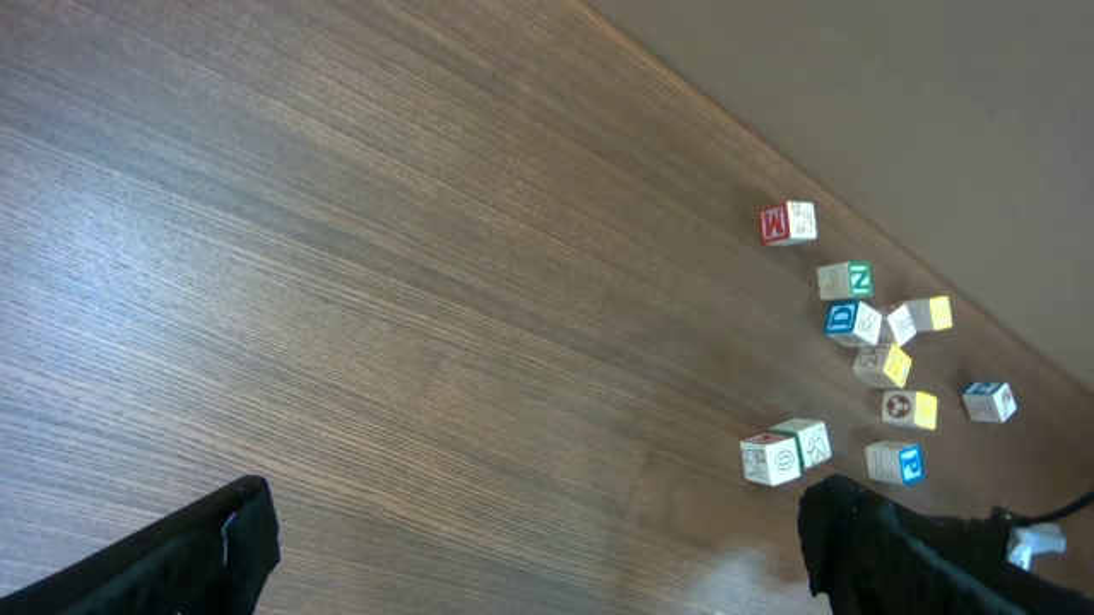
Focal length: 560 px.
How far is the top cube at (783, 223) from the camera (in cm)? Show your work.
Physical size ≈ 4.0 cm
Edges: (762, 225), (814, 221)
Size in the image = sqrt((814 - 762)^2 + (225 - 221)^2) = 52 px
Distance = focal length * physical size / size in the image = 560 * 4.0 / 52 = 43.1 cm
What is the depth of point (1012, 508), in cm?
57.8
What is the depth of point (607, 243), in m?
0.40
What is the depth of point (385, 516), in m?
0.32
